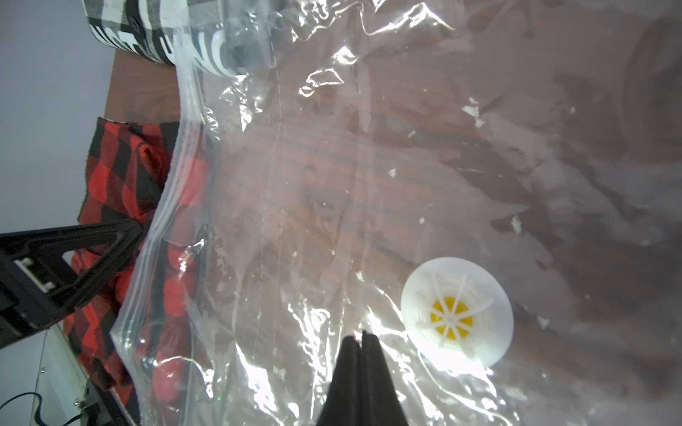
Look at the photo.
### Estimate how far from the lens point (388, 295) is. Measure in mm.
155 mm.

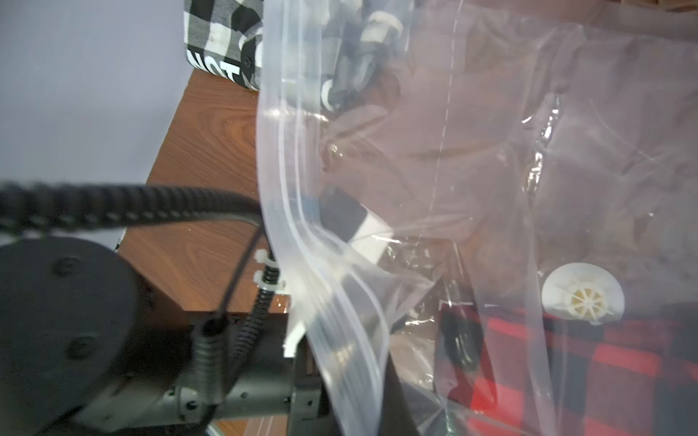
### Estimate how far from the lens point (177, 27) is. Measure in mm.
452 mm.

